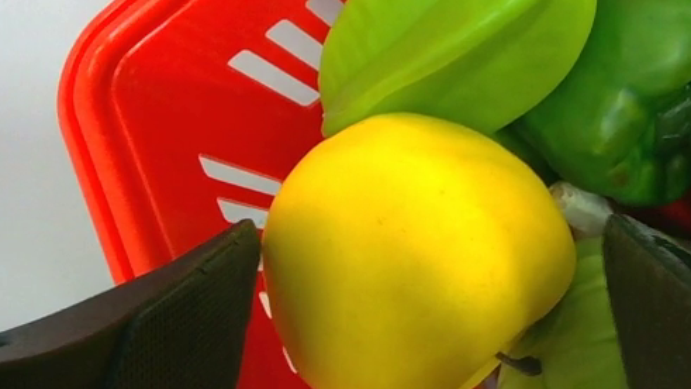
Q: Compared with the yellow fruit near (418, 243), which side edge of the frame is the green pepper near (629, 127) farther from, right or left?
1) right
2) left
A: 2
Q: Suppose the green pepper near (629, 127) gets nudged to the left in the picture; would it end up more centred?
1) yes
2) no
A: 1
